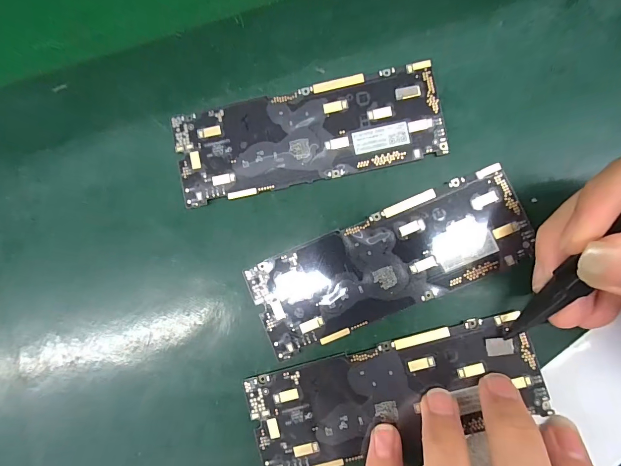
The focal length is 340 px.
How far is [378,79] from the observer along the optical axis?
0.511 feet

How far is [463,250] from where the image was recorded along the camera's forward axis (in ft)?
0.49

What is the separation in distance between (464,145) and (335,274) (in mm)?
85

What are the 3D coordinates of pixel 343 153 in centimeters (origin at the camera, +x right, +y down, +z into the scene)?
(1.6, -3.7, 15.7)

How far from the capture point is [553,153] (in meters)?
0.15

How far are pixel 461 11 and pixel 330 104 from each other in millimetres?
74

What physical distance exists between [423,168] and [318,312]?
0.268 feet

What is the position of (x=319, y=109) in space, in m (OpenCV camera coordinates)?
(0.004, -0.058, 0.158)

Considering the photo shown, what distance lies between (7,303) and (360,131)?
0.642 ft

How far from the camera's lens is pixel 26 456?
16.5cm

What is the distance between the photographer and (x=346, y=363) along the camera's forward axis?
0.490 feet

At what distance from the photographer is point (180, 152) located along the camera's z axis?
0.16 m

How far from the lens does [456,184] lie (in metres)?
0.15

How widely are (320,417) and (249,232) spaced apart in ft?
0.29

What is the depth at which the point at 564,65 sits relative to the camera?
15.5cm

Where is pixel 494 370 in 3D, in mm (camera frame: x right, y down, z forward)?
(78, 58, 143)

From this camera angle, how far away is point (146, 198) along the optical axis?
16.8cm

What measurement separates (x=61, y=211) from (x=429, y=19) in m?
0.20
